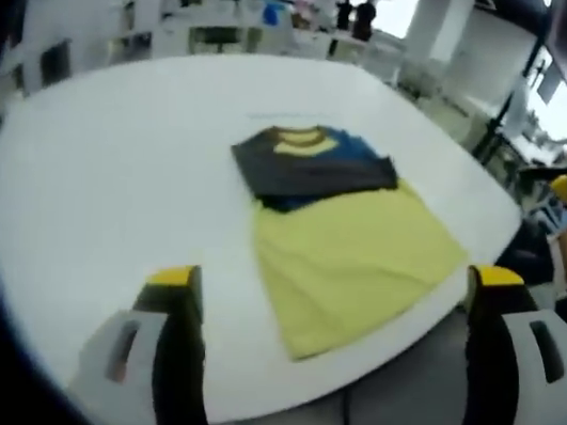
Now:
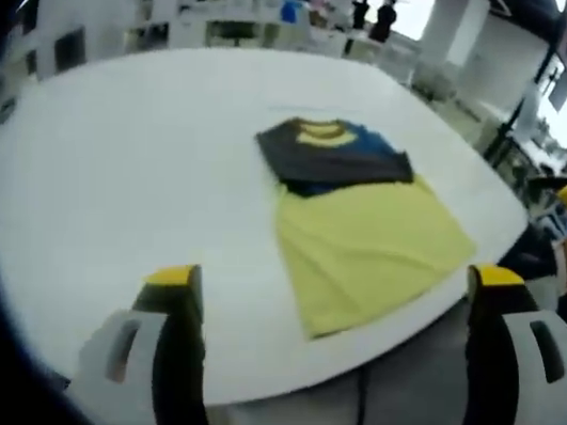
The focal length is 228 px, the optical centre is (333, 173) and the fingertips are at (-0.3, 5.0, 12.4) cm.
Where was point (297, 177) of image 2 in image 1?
[272, 192]
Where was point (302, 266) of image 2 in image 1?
[281, 286]
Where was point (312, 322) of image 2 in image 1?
[293, 344]
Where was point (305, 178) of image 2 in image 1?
[282, 193]
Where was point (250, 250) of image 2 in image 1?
[227, 271]
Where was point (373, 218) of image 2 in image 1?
[355, 230]
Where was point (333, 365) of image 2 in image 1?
[317, 386]
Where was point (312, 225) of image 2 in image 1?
[290, 242]
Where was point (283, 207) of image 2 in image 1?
[259, 224]
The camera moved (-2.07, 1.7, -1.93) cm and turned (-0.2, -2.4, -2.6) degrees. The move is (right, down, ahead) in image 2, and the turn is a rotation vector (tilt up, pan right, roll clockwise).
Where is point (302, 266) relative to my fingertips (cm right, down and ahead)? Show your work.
In image 1: (281, 286)
Lens distortion: too large to triangulate
Estimated depth ≈ 28.0 cm
Right of the camera ≈ -4.0 cm
Down from the camera ≈ 12.3 cm
Offset = (right, down, depth) − fingertips = (-4.0, 12.3, 28.0) − (-0.3, 5.0, 12.4) = (-3.7, 7.3, 15.6) cm
Would closing now pinch that exact spot? no
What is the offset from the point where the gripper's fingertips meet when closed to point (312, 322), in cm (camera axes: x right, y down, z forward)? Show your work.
In image 1: (293, 344)
Lens distortion: too large to triangulate
Estimated depth ≈ 22.9 cm
Right of the camera ≈ -2.4 cm
Down from the camera ≈ 17.9 cm
Offset = (right, down, depth) − fingertips = (-2.4, 17.9, 22.9) − (-0.3, 5.0, 12.4) = (-2.1, 12.9, 10.5) cm
Would closing now pinch that exact spot? no
